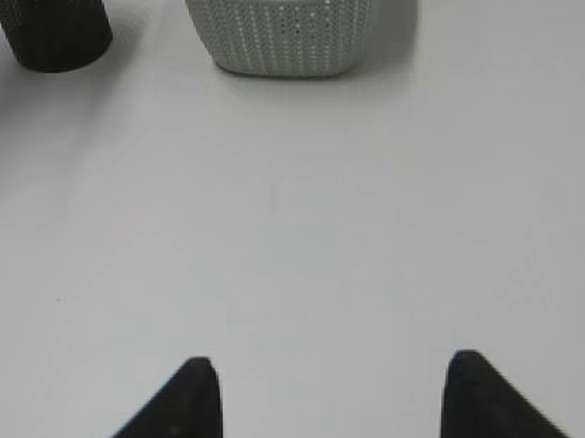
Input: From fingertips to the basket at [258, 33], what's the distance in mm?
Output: The gap is 416mm.
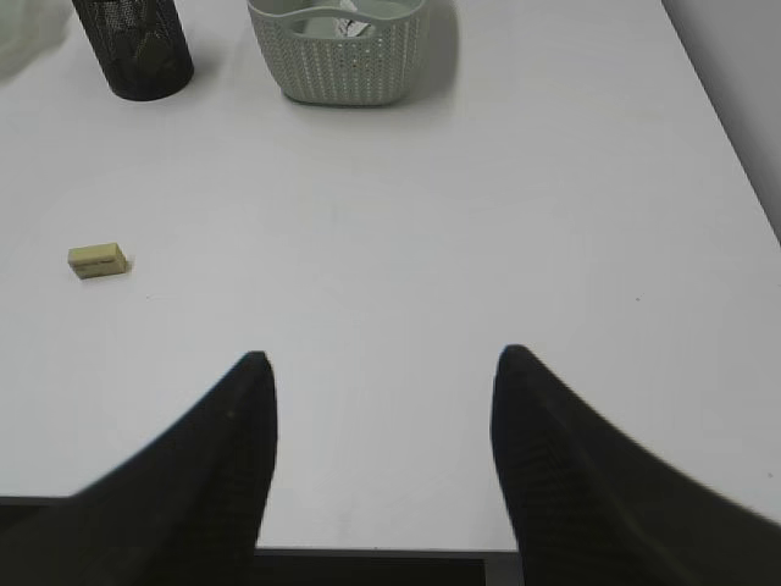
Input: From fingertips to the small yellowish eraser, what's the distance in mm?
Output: The gap is 347mm.
